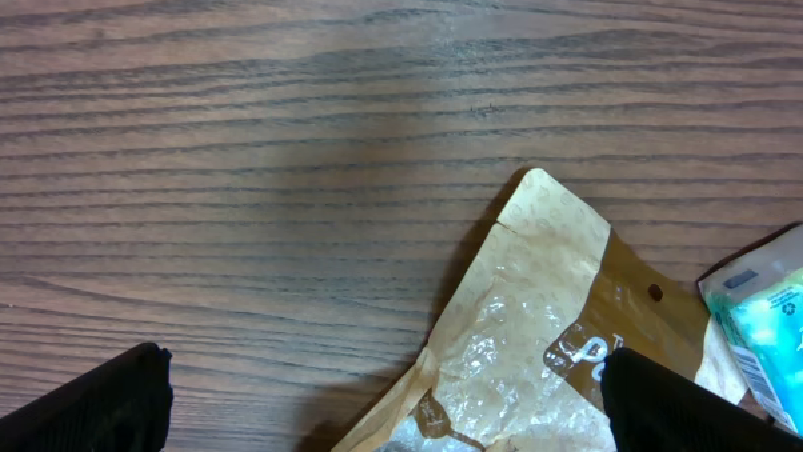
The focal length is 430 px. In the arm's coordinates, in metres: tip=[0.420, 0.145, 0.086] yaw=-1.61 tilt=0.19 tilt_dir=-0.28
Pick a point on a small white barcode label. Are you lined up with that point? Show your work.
Small white barcode label: at (748, 360)
Spot straight below the gripper: (387, 241)
Gap right in the picture: about 0.151 m
Gap up in the picture: about -0.046 m
Picture right, in the arm's axes = (cos(yaw), sin(yaw)) = (cos(-1.61), sin(-1.61)) = (-0.039, -0.999)
Picture up, in the arm's axes = (-sin(yaw), cos(yaw)) = (0.999, -0.039)
Move = gap right * picture right + gap up * picture up = 0.151 * (-0.039, -0.999) + (-0.046) * (0.999, -0.039) = (-0.052, -0.149) m
New position = tip + move = (0.420, 0.145) + (-0.052, -0.149) = (0.368, -0.004) m
Distance to move = sqrt((-0.052)^2 + (-0.149)^2) = 0.158 m
Lined up (within 0.02 m)? 0.158 >= 0.02, so no
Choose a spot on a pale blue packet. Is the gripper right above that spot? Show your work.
Pale blue packet: at (763, 292)
Spot straight below the gripper: (387, 241)
Gap right in the picture: about 0.144 m
Gap up in the picture: about -0.012 m
Picture right, in the arm's axes = (cos(yaw), sin(yaw)) = (cos(-1.61), sin(-1.61)) = (-0.039, -0.999)
Picture up, in the arm's axes = (-sin(yaw), cos(yaw)) = (0.999, -0.039)
Move = gap right * picture right + gap up * picture up = 0.144 * (-0.039, -0.999) + (-0.012) * (0.999, -0.039) = (-0.018, -0.143) m
New position = tip + move = (0.420, 0.145) + (-0.018, -0.143) = (0.402, 0.002) m
Distance to move = sqrt((-0.018)^2 + (-0.143)^2) = 0.144 m
Lined up (within 0.02 m)? 0.144 >= 0.02, so no
